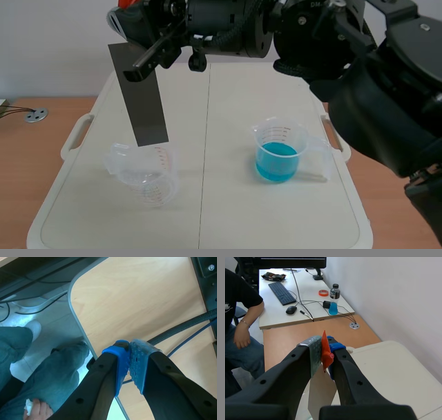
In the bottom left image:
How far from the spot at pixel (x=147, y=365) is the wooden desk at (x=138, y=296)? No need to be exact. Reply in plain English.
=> approx 25 cm
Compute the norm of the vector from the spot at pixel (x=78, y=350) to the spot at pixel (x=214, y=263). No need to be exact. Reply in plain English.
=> Looks like 75 cm.
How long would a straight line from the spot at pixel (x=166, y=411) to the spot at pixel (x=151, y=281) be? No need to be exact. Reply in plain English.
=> Just about 28 cm.
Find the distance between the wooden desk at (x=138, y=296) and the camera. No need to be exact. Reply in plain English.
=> Its depth is about 33 cm.
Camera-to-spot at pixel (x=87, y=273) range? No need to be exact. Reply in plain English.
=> Depth: 32 cm.
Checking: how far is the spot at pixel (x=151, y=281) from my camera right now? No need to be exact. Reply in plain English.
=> Somewhere near 33 cm.
